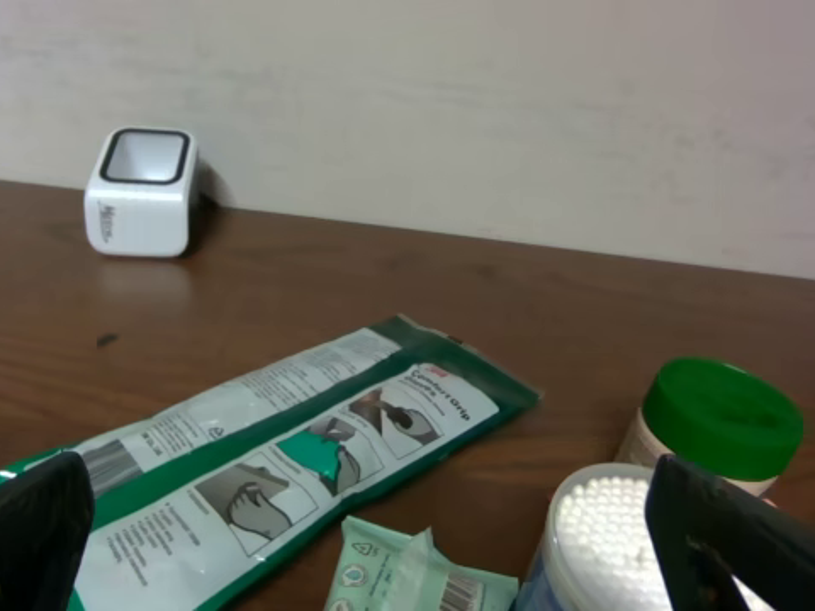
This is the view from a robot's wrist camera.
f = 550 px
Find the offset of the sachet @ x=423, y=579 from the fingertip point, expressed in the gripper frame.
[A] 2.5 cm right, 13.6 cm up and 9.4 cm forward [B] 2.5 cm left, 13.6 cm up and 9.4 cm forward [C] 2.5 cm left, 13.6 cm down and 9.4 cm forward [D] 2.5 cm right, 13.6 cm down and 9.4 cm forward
[D]

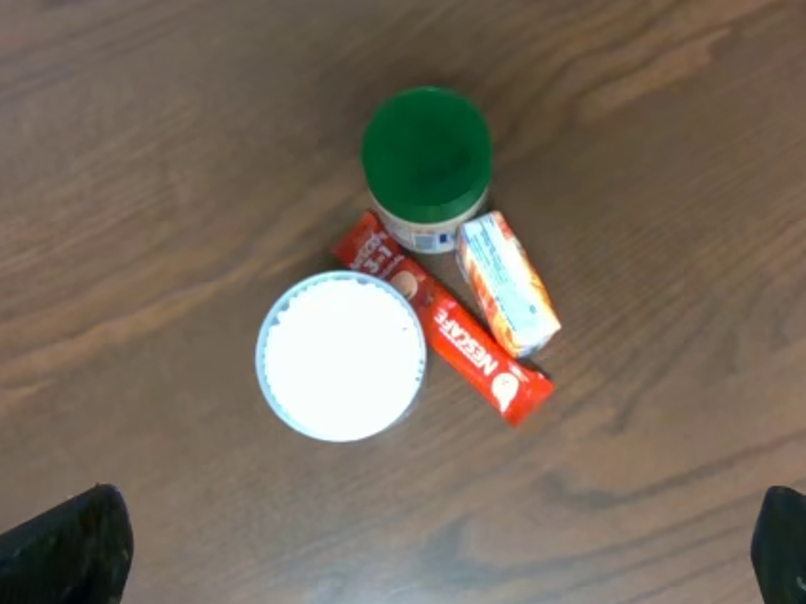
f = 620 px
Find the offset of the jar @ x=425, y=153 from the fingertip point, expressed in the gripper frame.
0.6 cm left, 1.8 cm up and 24.0 cm forward.

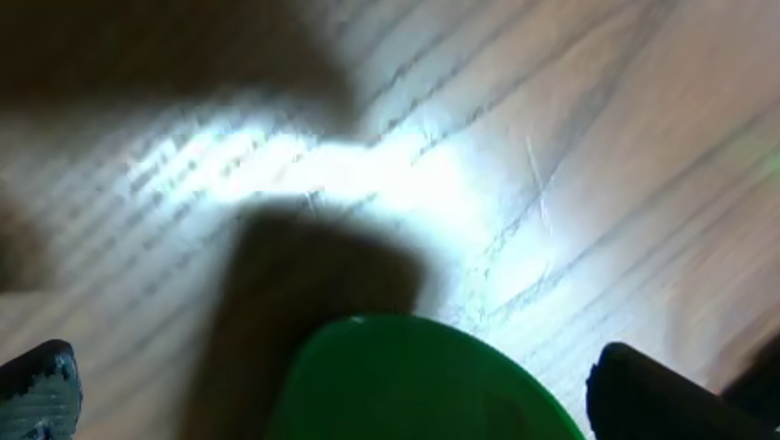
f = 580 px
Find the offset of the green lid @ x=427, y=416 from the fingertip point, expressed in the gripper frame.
1.9 cm right, 1.4 cm down and 0.4 cm forward.

